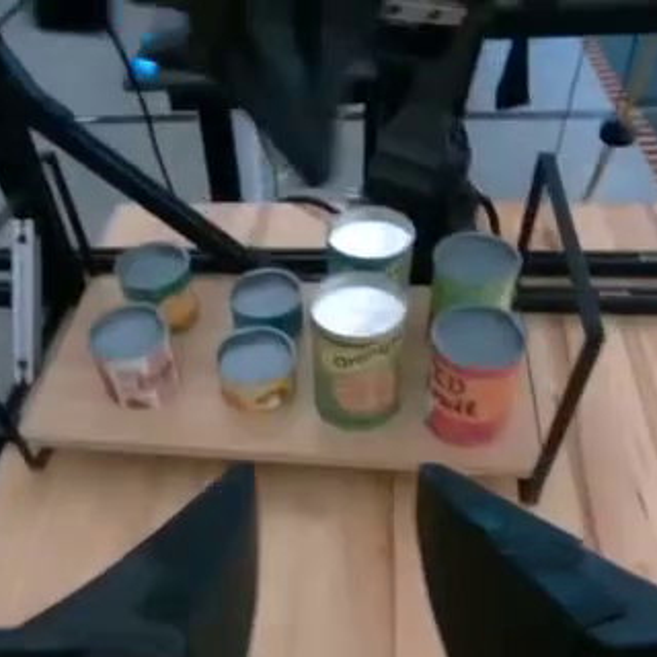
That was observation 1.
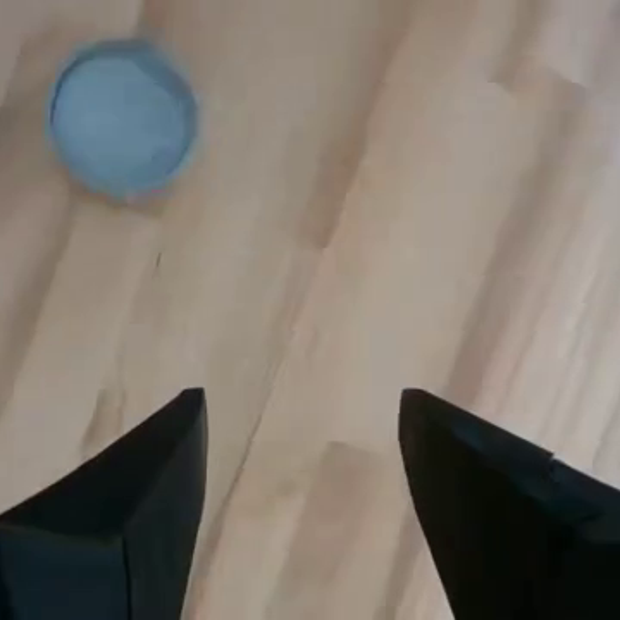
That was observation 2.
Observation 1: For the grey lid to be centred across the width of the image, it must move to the left.
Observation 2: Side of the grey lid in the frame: left.
